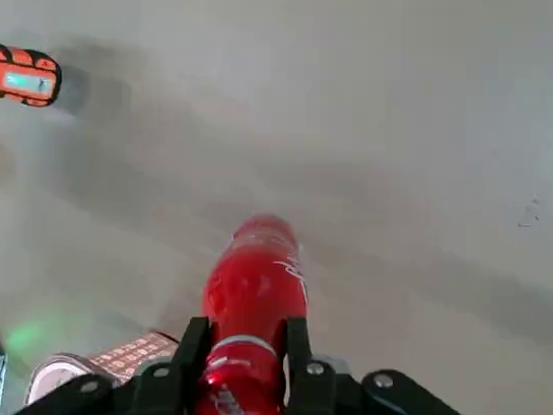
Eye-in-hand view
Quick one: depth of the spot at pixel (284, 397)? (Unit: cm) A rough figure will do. 12 cm.
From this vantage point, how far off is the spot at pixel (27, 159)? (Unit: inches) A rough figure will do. 28 in.
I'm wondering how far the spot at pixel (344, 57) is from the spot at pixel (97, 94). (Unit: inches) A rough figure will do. 16 in.
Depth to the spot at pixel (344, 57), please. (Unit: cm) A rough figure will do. 46 cm.
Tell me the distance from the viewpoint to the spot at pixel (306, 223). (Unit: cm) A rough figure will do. 51 cm.
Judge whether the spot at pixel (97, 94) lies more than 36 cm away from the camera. Yes.
